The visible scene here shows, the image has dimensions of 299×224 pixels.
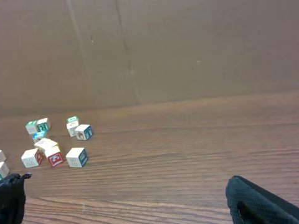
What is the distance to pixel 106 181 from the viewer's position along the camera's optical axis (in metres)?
0.364

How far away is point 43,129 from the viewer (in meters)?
0.585

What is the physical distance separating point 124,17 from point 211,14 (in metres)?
0.225

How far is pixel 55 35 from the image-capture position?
598mm

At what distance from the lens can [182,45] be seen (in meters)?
0.558

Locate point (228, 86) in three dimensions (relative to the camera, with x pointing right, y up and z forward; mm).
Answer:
(222, 73, 592)

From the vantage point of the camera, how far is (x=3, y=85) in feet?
2.391

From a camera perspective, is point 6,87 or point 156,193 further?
point 6,87

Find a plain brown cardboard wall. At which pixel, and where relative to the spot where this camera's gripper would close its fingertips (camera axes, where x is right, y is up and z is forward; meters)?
[182,56], offset (0.099, 0.189, 0.477)

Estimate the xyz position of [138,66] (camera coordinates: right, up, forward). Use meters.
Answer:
(-0.033, 0.136, 0.601)

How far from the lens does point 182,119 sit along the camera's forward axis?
52.3 cm

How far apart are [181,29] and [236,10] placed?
0.135 metres

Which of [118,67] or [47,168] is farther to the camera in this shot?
[118,67]

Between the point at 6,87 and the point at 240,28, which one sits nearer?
the point at 240,28

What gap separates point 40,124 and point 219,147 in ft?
1.620

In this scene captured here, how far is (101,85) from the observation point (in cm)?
65.0

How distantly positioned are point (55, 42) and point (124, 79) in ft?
0.812

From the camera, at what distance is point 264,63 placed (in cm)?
55.2
